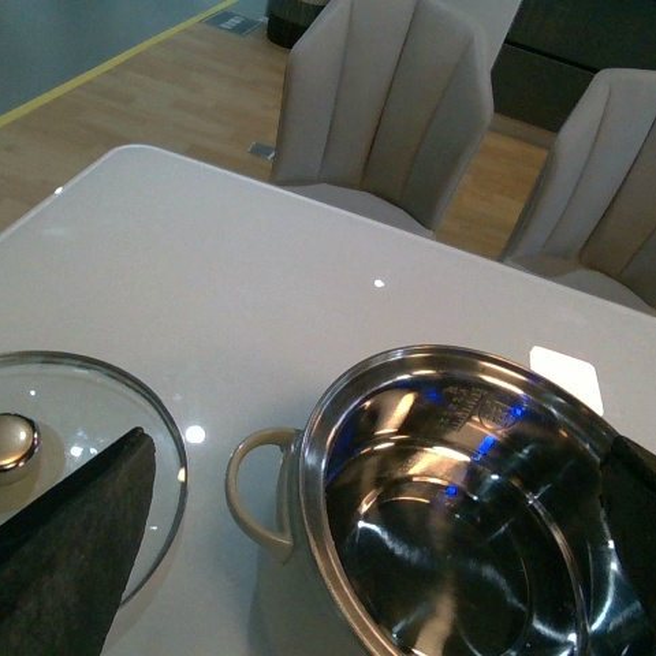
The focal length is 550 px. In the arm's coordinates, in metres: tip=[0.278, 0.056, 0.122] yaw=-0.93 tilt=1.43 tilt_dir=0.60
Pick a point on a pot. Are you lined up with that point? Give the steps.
Pot: at (465, 520)
Spot straight below the gripper: below the image
Offset right in the image ≈ 0.160 m
Offset up in the image ≈ 0.160 m
Image right, in the arm's axes = (cos(yaw), sin(yaw)) = (cos(-0.93), sin(-0.93)) = (0.598, -0.802)
Image up, in the arm's axes = (-sin(yaw), cos(yaw)) = (0.802, 0.598)
Move = offset right * image right + offset up * image up = 0.160 * (0.598, -0.802) + 0.160 * (0.802, 0.598) = (0.224, -0.033) m
Goal = tip + move = (0.278, 0.056) + (0.224, -0.033) = (0.502, 0.023) m
Length of the move = sqrt(0.224^2 + (-0.033)^2) = 0.226 m
Lined up (within 0.02 m)? 0.226 >= 0.02, so no
